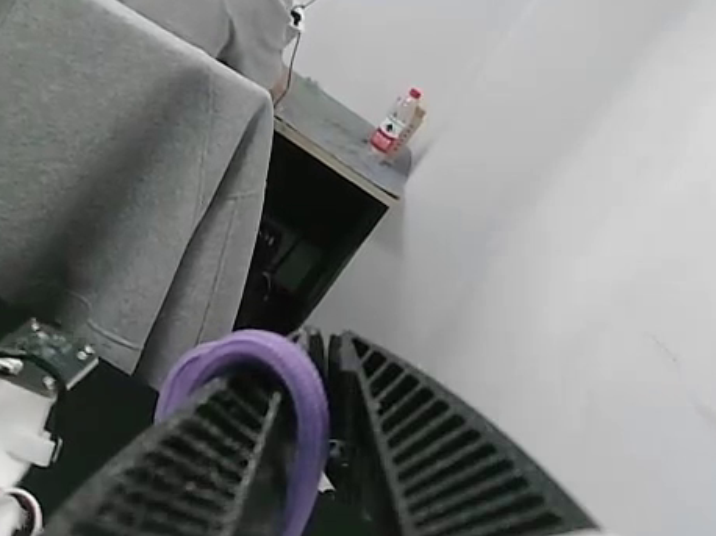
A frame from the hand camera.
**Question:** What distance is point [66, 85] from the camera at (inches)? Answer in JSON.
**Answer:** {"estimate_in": 27.5}

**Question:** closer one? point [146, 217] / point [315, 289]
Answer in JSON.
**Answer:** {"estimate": "point [146, 217]"}

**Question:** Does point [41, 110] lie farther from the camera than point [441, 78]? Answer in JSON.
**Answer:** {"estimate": false}

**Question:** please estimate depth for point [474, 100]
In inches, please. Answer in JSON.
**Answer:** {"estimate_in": 81.9}

